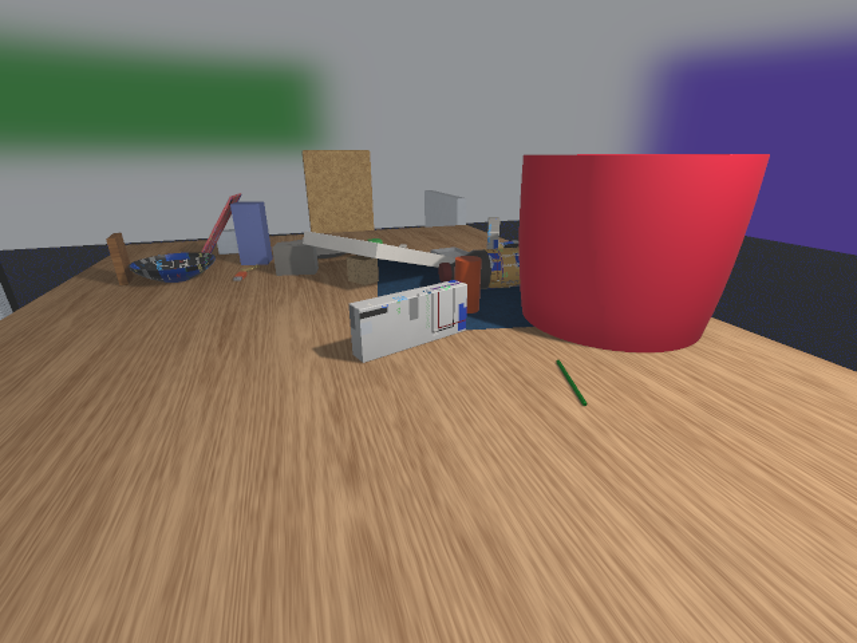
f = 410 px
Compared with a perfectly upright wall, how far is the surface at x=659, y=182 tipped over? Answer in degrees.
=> 0
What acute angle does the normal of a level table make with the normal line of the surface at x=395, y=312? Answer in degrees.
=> 90
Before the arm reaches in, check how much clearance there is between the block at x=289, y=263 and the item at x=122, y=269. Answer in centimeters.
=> 24.1
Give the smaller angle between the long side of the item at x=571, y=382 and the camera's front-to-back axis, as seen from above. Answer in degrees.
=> 0
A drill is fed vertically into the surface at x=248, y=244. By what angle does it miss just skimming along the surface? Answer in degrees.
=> 0
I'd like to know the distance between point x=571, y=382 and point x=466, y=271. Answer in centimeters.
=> 21.7
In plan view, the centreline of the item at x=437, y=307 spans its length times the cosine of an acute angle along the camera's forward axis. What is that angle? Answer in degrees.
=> 54
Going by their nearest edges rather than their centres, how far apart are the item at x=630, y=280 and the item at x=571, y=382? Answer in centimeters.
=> 5.6
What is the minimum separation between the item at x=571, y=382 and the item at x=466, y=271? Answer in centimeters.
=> 16.3
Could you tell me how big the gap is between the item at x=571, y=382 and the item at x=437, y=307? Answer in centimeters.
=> 12.2
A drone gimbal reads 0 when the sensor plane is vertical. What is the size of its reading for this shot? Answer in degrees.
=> 22
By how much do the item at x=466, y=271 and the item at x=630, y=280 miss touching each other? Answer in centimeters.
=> 5.0
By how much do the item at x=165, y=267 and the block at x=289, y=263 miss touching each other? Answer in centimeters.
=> 10.4
